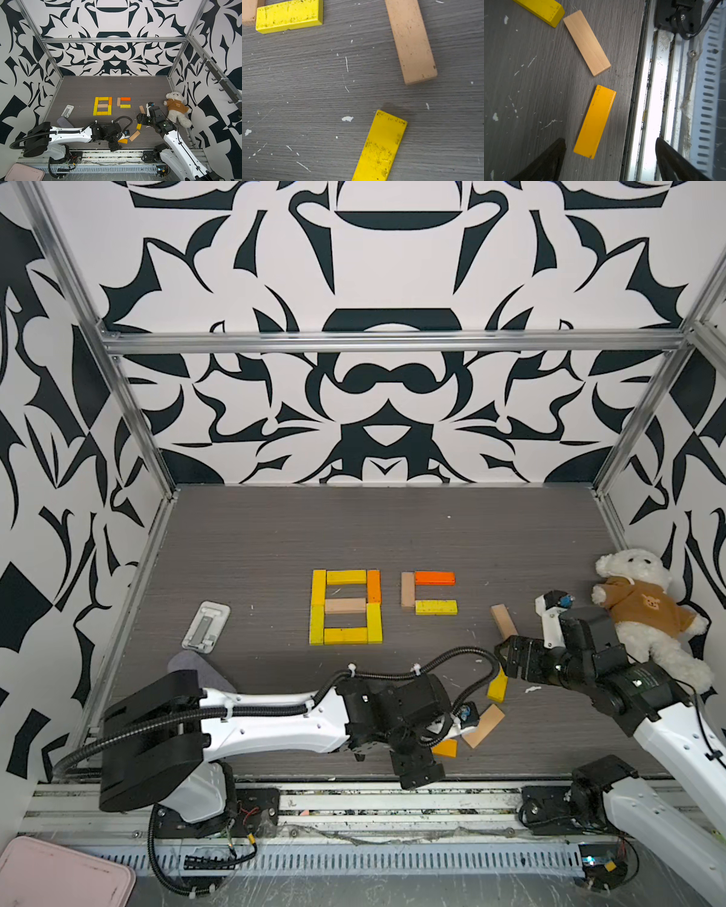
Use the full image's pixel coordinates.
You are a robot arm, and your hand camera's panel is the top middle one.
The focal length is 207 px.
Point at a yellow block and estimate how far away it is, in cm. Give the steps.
Pixel: (375, 162)
Opposite edges: (359, 158), (391, 169)
Size in pixels = √((391 − 359)² + (169 − 158)²) = 34 px
Physical size ≈ 3.1 cm
Distance from the camera = focal length × physical size / size in pixels = 207 × 3.1 / 34 = 18.9 cm
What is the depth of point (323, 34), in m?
0.250
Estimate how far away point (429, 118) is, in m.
0.197
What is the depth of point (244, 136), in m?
0.277
